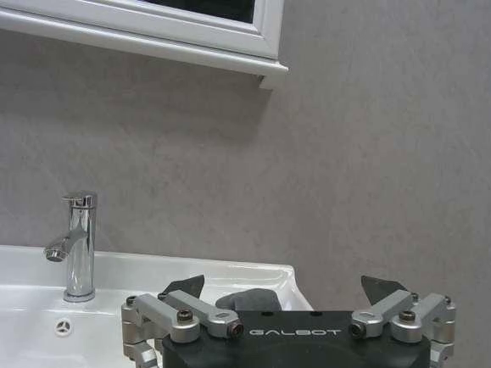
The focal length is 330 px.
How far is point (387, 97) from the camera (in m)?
0.734
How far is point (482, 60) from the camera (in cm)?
76.7
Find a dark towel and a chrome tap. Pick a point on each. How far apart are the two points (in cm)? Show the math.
Dark towel: at (248, 298), depth ≈ 54.9 cm
Chrome tap: at (79, 246), depth ≈ 56.2 cm
Gap in the image plane ≈ 30.1 cm
Depth gap = 56.2 - 54.9 = 1.3 cm
Straight-line distance = √(gap in the image plane² + depth gap²) = √(30.1² + 1.3²) = 30.1 cm
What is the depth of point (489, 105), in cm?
78.3
